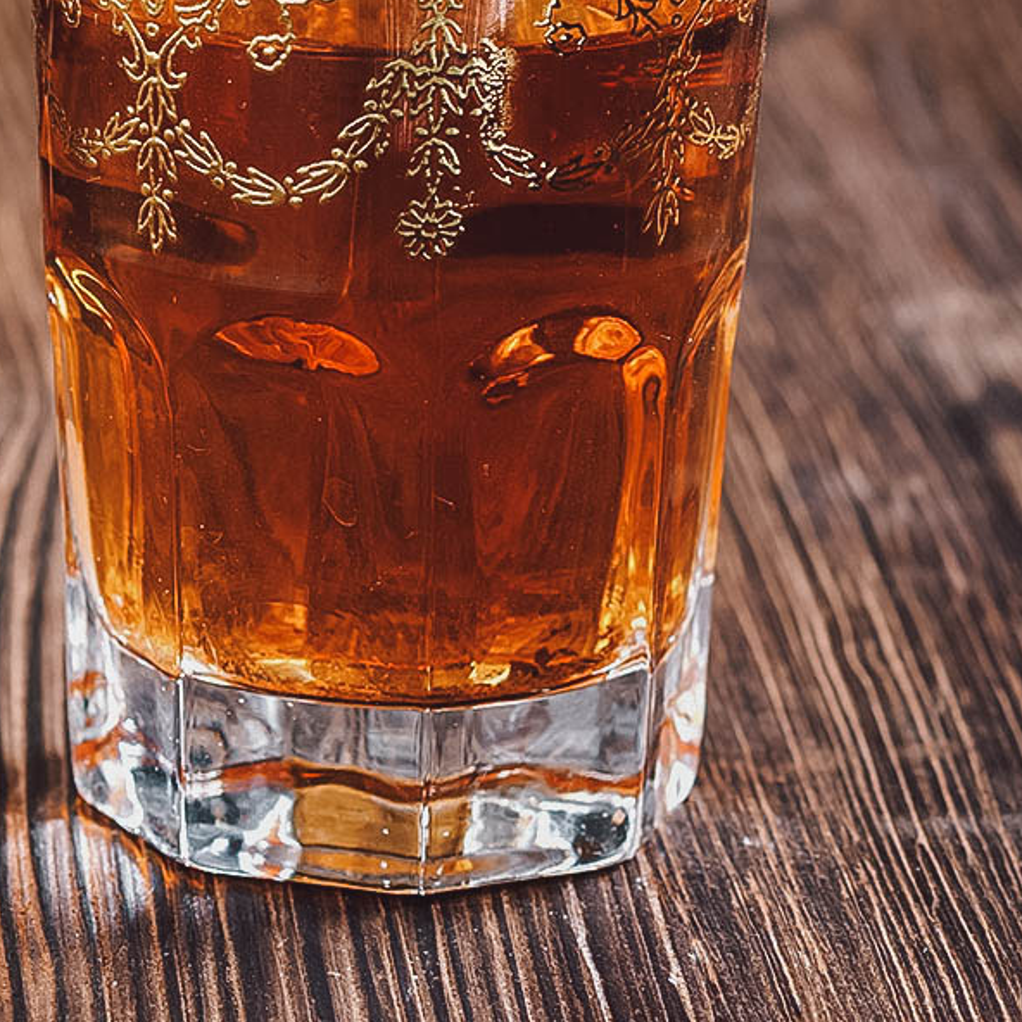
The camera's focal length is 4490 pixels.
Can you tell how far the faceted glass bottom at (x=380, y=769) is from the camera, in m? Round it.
Around 0.35 m.

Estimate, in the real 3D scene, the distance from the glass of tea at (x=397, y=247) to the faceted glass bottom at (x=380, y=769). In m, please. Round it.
Approximately 0.04 m.

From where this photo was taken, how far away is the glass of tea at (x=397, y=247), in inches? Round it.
I'd say 13 in.

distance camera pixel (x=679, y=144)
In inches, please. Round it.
About 14 in.

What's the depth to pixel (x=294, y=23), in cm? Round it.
Depth: 33 cm.

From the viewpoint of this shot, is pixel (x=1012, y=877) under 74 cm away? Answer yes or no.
yes

